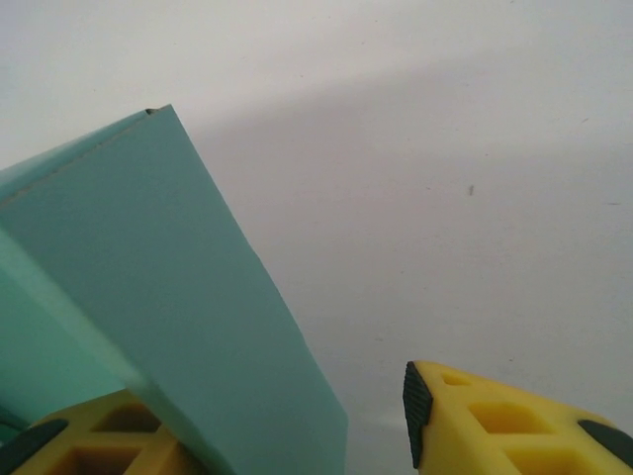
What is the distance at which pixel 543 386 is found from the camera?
12.2 cm

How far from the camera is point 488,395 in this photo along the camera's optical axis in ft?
0.239

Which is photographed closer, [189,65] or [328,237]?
[328,237]

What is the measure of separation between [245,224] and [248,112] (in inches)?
2.69

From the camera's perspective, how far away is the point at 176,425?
57 mm

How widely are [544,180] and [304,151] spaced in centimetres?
10.5

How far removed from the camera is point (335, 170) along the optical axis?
180 mm

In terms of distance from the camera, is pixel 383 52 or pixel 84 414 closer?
pixel 84 414

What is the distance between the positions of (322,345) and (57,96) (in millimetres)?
315

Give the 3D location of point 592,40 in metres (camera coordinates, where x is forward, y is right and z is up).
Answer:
(0.150, 0.107, 0.077)

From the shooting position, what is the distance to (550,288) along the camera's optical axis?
0.129m

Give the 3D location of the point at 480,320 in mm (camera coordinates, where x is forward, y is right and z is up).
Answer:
(135, 57, -29)

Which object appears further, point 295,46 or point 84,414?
point 295,46

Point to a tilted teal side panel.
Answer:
(178, 297)

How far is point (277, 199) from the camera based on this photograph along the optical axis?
0.189 meters

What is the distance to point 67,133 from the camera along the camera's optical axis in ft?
0.957

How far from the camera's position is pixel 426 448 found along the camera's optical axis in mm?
77

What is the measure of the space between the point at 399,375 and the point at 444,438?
0.077 m
